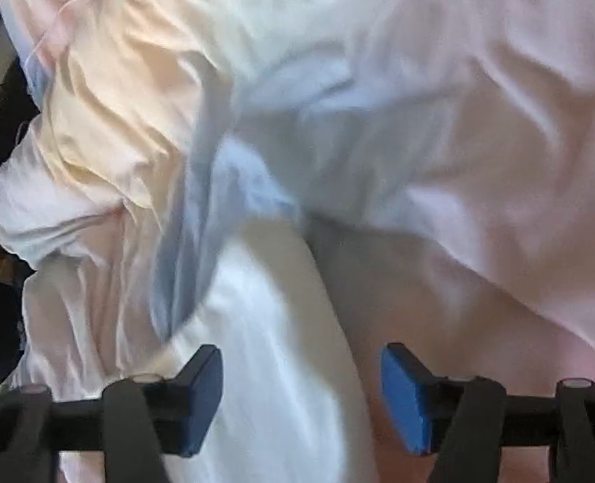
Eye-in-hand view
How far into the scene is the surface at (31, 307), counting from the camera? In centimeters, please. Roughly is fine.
54 centimeters
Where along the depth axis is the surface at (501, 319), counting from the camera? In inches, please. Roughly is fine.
6 inches
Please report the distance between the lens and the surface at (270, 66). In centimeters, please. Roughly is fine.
29 centimeters
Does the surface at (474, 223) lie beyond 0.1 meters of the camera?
yes
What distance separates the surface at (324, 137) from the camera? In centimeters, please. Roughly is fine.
24 centimeters
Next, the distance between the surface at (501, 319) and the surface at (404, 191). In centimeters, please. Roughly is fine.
6 centimeters
